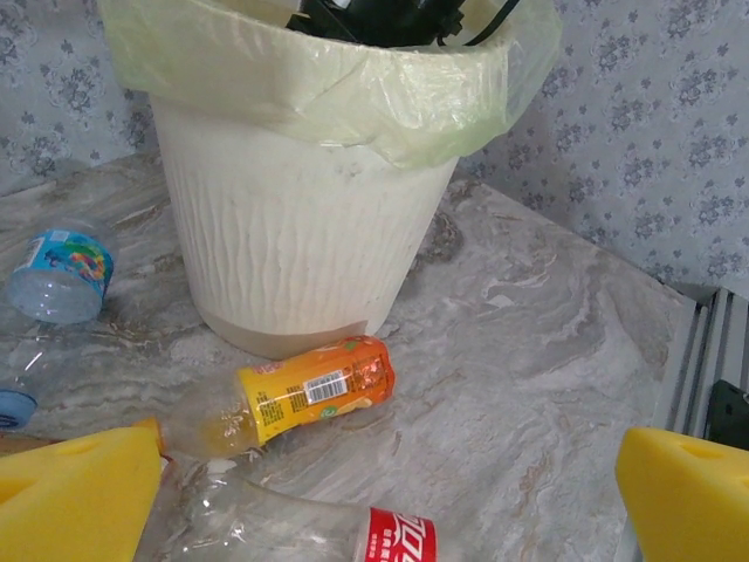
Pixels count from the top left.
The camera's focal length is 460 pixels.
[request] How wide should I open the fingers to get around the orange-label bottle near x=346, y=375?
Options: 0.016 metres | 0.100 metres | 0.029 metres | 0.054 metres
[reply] 0.054 metres
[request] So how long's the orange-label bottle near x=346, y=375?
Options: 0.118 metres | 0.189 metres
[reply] 0.118 metres
